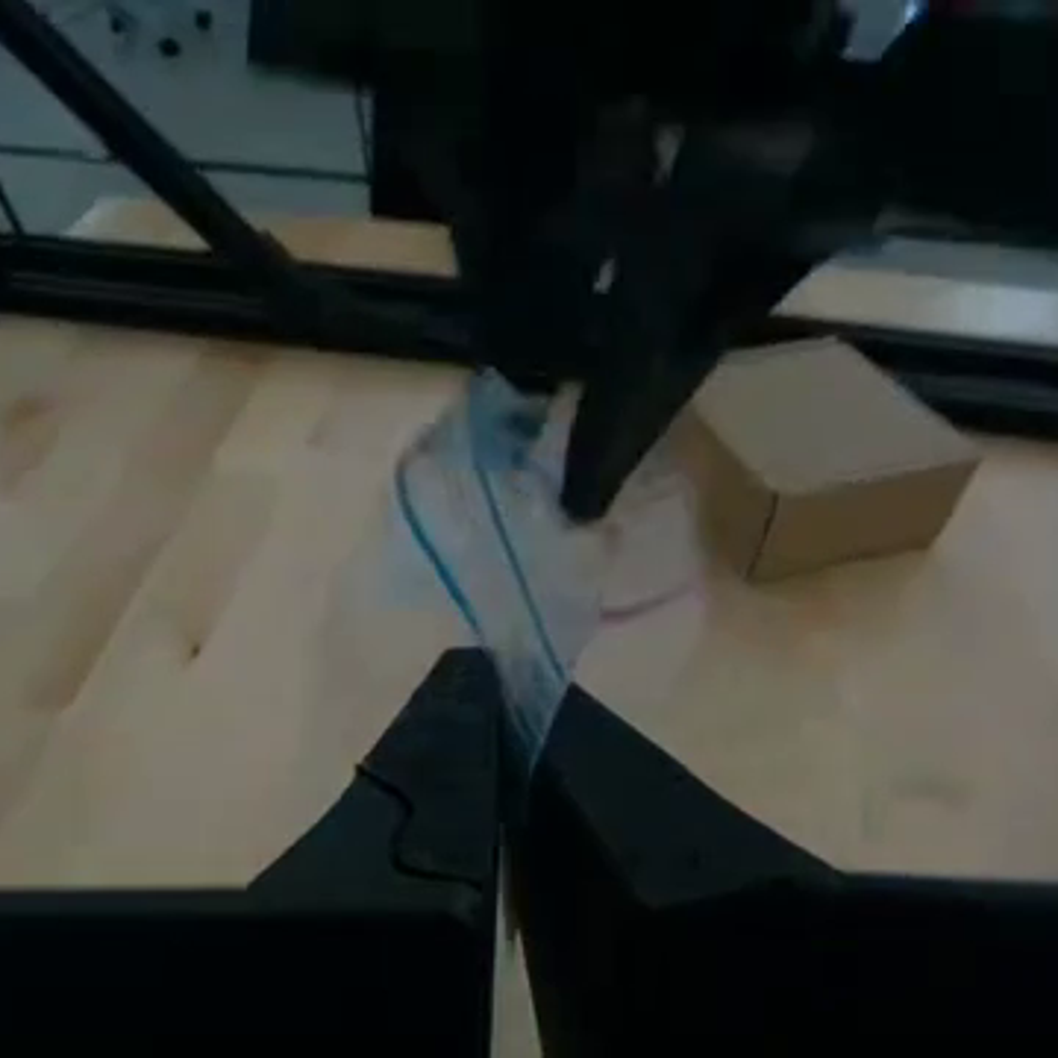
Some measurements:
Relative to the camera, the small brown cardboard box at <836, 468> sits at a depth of 40.9 cm.
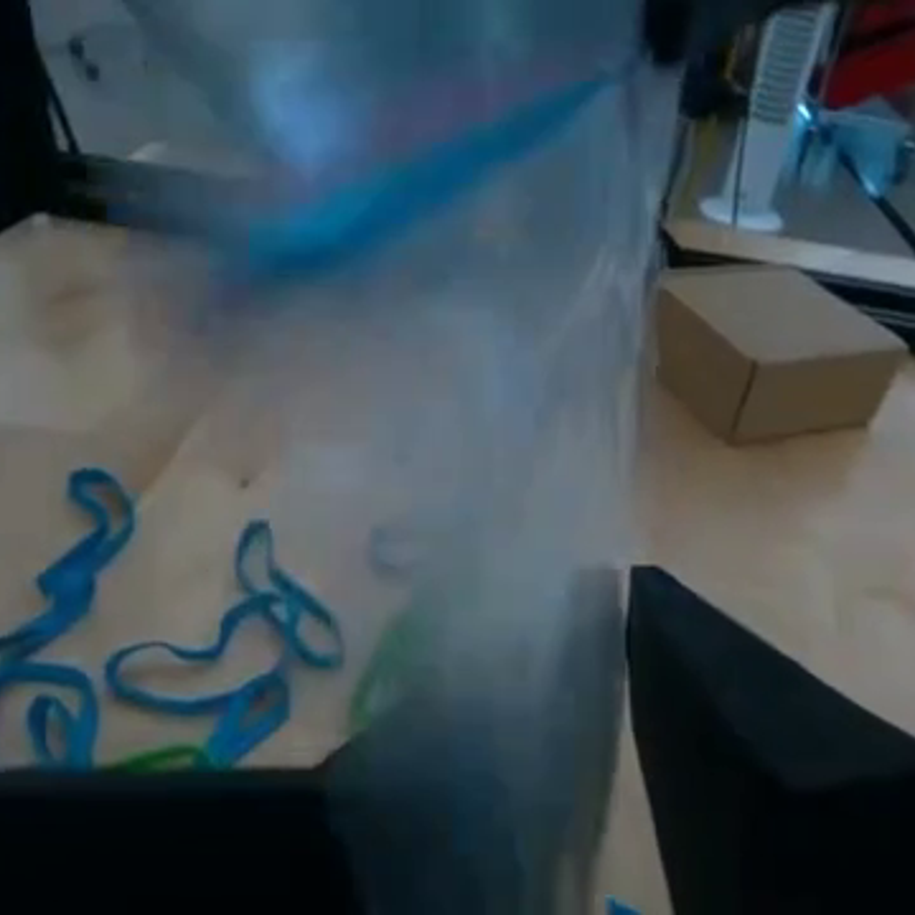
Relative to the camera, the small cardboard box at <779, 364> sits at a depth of 41.7 cm.
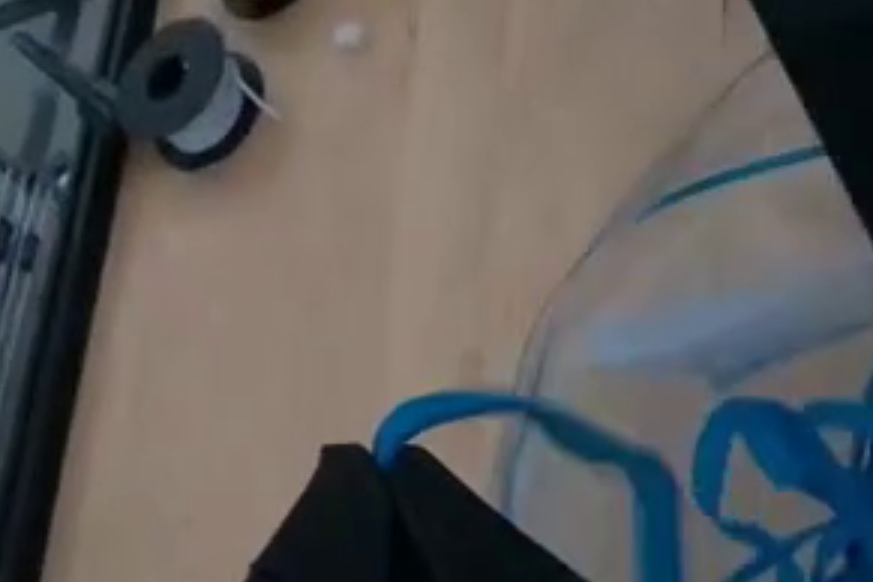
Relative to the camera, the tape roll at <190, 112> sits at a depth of 45.9 cm.
